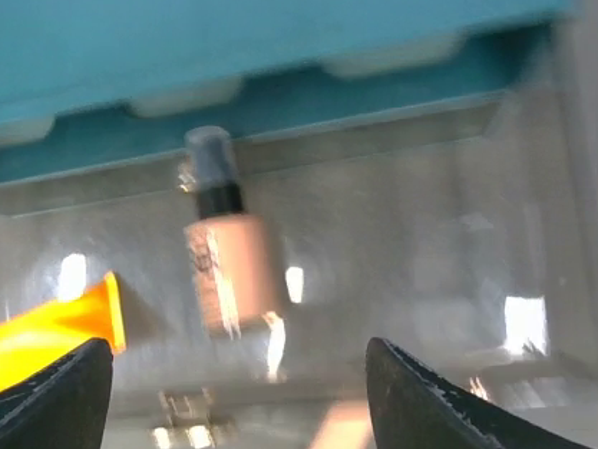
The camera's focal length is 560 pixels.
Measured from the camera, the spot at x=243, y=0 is 22cm away.
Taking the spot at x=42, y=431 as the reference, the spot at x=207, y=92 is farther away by 20cm.
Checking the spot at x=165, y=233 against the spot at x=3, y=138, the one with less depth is the spot at x=3, y=138.
